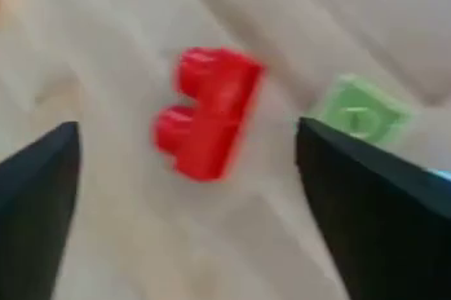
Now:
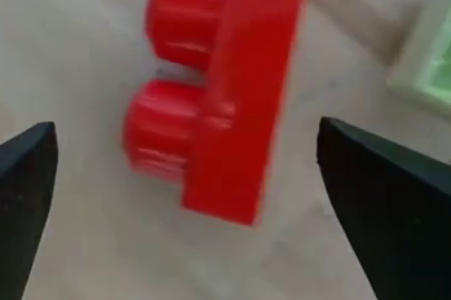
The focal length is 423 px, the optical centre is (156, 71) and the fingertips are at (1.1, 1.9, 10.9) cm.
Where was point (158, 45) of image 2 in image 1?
[178, 86]
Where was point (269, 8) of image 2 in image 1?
[231, 77]
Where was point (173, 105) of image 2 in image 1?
[180, 118]
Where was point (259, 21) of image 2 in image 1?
[226, 82]
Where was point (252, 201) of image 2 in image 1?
[217, 169]
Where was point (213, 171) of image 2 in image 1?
[193, 152]
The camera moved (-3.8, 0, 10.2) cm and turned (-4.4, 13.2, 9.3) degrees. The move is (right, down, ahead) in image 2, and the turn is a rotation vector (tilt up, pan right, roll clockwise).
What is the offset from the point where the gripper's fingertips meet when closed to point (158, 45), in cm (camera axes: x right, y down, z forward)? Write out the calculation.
In image 1: (178, 86)
Lens distortion: small
Corrected for the turn = (178, 86) rotated by (4.4, -13.2, -9.3) degrees = (80, 58)
Shift in x = 80 − 158 = -78 px
Pixels from centre = 80 − 156 = -76 px
Depth = (focal length × move right − pixels from centre × move ahead) ÷ shift = (423 × (-3.8) − (-76) × 10.2) ÷ (-78) = (-1607.4 − (-775.2)) ÷ (-78) = -832.2 ÷ (-78) = 10.7 cm
Right of the camera = (x − centre x) × depth ÷ focal length = (158 − 156) × 10.7 ÷ 423 = 0.1 cm
Down from the camera = (y − centre y) × depth ÷ focal length = (45 − 71) × 10.7 ÷ 423 = -0.7 cm
From the fingertips = (right, down, depth) − fingertips = (0.1, -0.7, 10.7) − (1.1, 1.9, 10.9) = (-1.0, -2.6, -0.2) cm
Between the fingers? no
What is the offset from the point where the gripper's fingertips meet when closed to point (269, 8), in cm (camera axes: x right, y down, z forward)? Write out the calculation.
In image 1: (231, 77)
Lens distortion: small
Corrected for the turn = (231, 77) rotated by (4.4, -13.2, -9.3) degrees = (131, 40)
Shift in x = 131 − 269 = -138 px
Pixels from centre = 131 − 156 = -25 px
Depth = (focal length × move right − pixels from centre × move ahead) ÷ shift = (423 × (-3.8) − (-25) × 10.2) ÷ (-138) = (-1607.4 − (-255)) ÷ (-138) = -1352.4 ÷ (-138) = 9.8 cm
Right of the camera = (x − centre x) × depth ÷ focal length = (269 − 156) × 9.8 ÷ 423 = 2.6 cm
Down from the camera = (y − centre y) × depth ÷ focal length = (8 − 71) × 9.8 ÷ 423 = -1.5 cm
From the fingertips = (right, down, depth) − fingertips = (2.6, -1.5, 9.8) − (1.1, 1.9, 10.9) = (1.5, -3.4, -1.1) cm
Between the fingers? no
